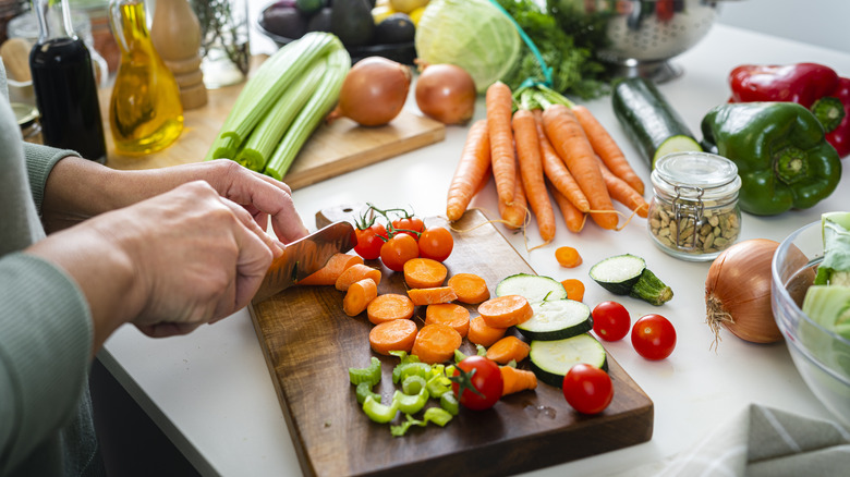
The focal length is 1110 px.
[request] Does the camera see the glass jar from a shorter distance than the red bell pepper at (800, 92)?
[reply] Yes
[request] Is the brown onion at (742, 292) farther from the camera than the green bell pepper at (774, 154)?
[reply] No
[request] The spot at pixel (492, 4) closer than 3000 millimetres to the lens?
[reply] Yes
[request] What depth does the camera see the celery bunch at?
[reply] Roughly 1132 millimetres
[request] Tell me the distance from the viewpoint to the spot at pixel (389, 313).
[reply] Roughly 850 millimetres
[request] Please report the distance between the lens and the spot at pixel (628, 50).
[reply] Roughly 1256 millimetres
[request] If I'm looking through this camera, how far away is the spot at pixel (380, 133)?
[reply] Roughly 1162 millimetres
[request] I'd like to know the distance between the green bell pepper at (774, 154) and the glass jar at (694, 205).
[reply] Roughly 124 millimetres
